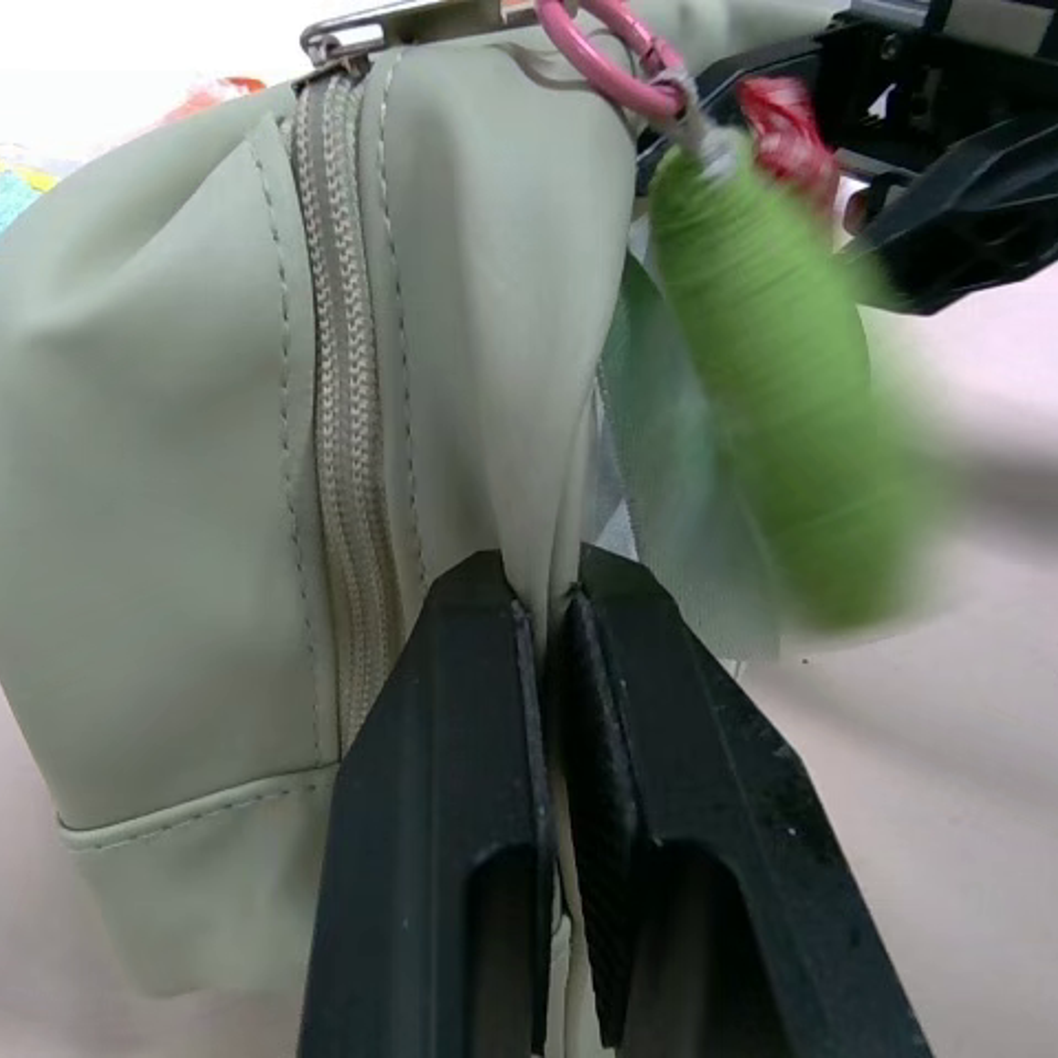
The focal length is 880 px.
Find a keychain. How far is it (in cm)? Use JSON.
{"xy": [759, 292], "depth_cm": 11.2}
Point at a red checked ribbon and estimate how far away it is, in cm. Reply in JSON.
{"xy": [794, 155], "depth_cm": 11.3}
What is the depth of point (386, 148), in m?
0.09
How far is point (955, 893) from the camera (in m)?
0.19
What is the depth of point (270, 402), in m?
0.10
